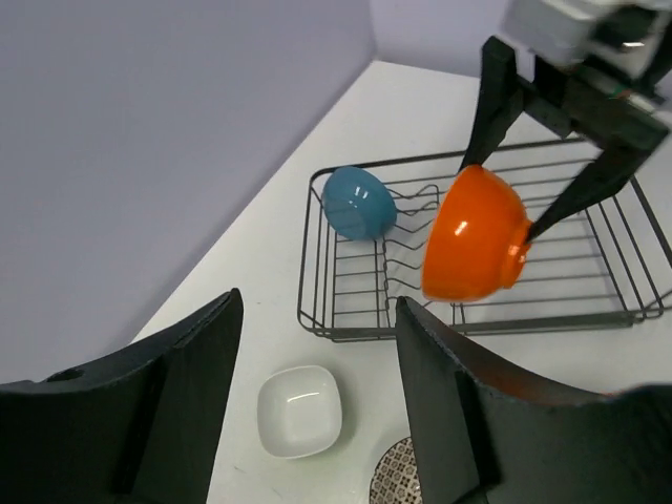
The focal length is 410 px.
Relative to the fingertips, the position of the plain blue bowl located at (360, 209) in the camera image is higher.
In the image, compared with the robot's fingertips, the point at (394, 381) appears lower.
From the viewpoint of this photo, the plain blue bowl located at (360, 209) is 53 centimeters away.
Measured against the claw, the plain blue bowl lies right.
